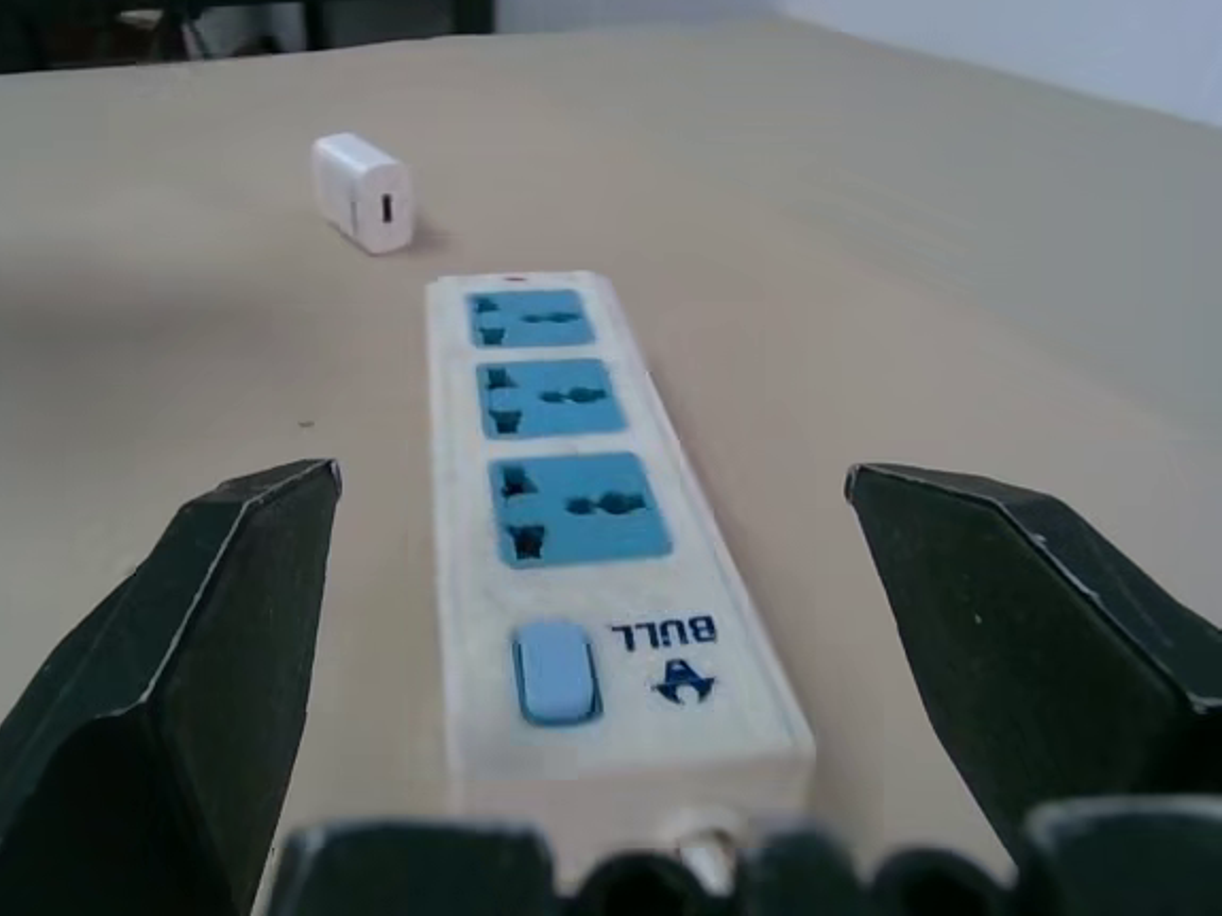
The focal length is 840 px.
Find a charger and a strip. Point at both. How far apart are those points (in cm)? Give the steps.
Charger: pixel (362, 192), depth ≈ 34.7 cm
Strip: pixel (576, 511), depth ≈ 17.9 cm
Offset across the image ≈ 13.7 cm
Depth offset = 34.7 − 17.9 = 16.8 cm
Straight-line distance = √(offset across the image² + depth offset²) = √(13.7² + 16.8²) = 21.7 cm
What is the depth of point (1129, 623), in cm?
6.2
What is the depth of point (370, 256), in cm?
37.4
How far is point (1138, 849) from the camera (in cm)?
4.8
